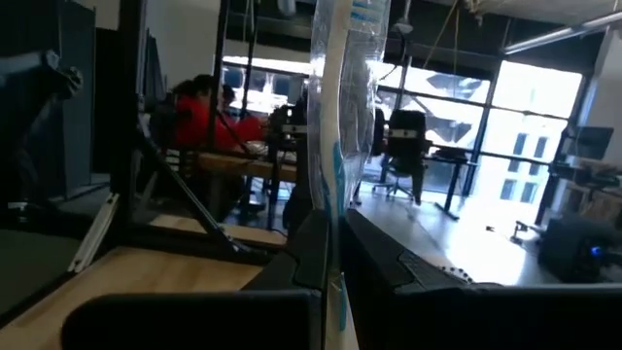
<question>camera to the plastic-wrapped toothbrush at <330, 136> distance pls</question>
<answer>0.10 m</answer>
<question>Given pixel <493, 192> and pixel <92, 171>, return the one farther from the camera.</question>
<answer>Pixel <493, 192></answer>
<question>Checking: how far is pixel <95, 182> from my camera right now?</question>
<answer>3.25 m</answer>
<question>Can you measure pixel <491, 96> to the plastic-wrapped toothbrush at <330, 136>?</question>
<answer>4.92 m</answer>
